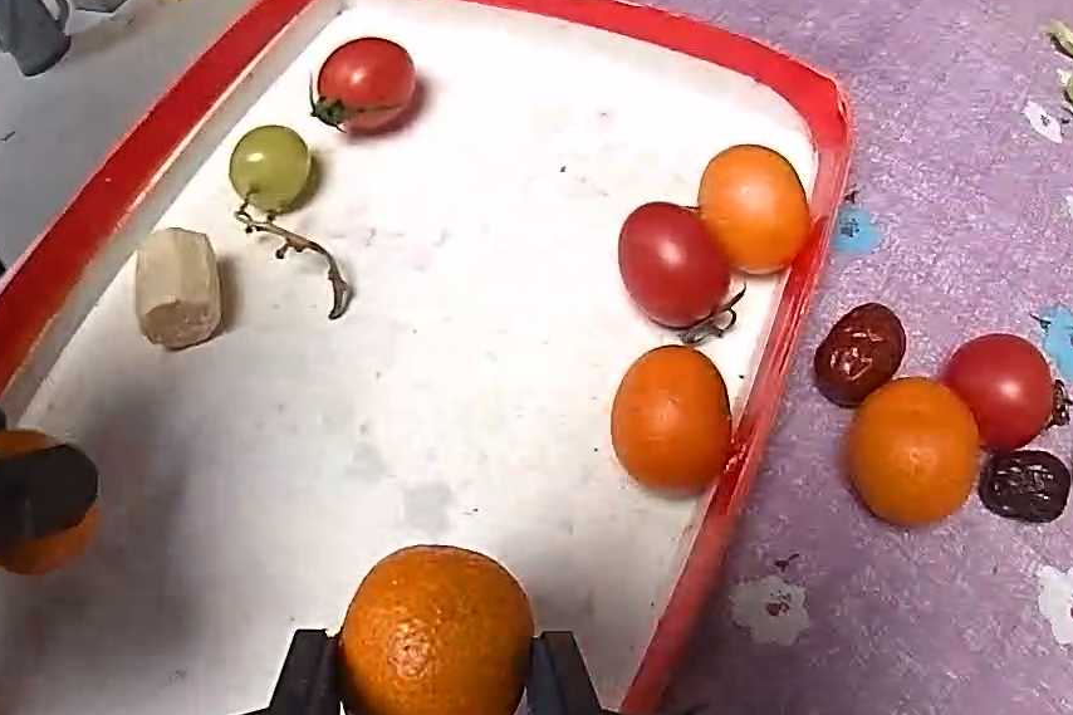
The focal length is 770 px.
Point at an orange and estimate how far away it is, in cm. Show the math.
Location: (439, 625)
Opposite edges: (339, 636), (525, 670)
Span in the image = √((525 - 339)² + (670 - 636)²) = 189 px
Actual span ≈ 2.9 cm
Distance from the camera = focal length · actual span / span in the image = 770 · 2.9 / 189 = 11.8 cm
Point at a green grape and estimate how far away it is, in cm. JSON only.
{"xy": [270, 160], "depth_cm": 21.9}
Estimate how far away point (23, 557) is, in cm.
15.4
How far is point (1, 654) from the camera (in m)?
0.19
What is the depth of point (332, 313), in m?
0.22
